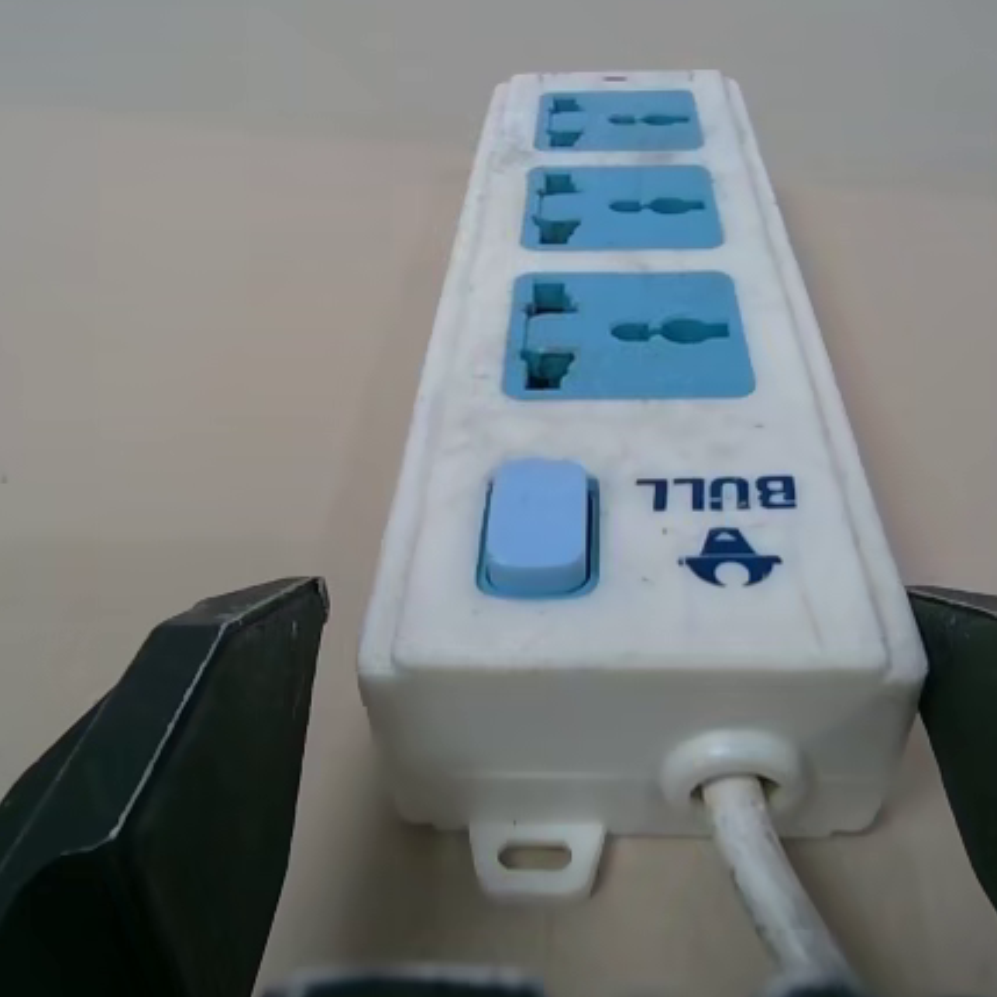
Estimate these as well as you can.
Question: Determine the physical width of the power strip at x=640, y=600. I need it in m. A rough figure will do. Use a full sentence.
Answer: The real width of the power strip at x=640, y=600 is roughly 0.06 m.

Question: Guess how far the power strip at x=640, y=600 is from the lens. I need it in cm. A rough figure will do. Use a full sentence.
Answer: Relative to the camera, the power strip at x=640, y=600 sits at a depth of 9 cm.

